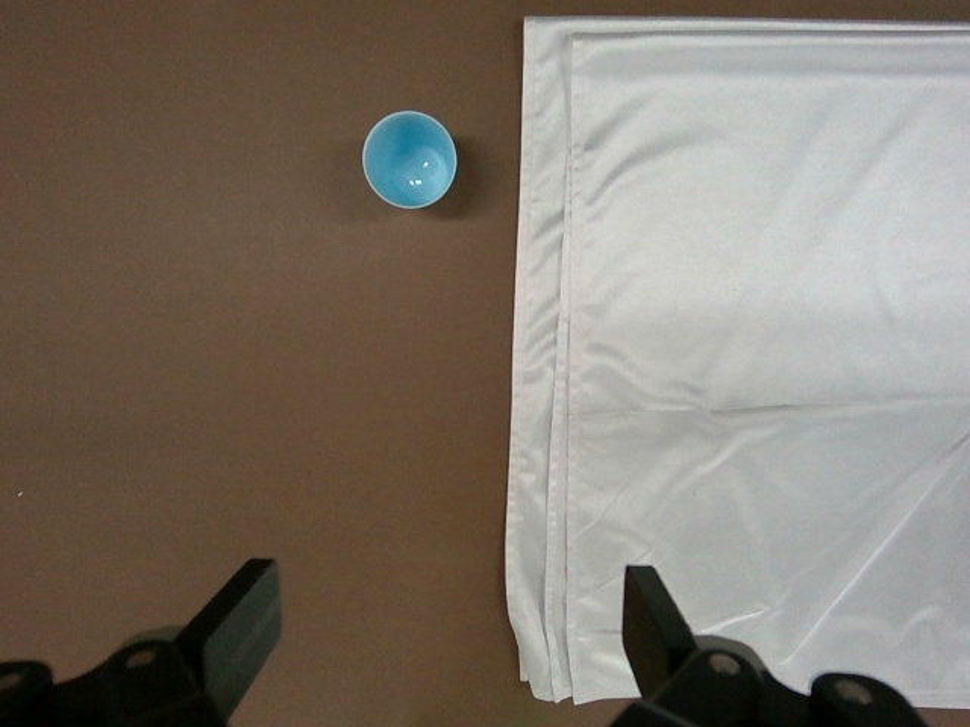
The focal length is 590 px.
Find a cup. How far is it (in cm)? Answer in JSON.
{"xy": [409, 161], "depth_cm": 54.3}
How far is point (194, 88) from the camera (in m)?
0.540
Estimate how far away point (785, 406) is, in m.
0.592
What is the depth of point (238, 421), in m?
0.595
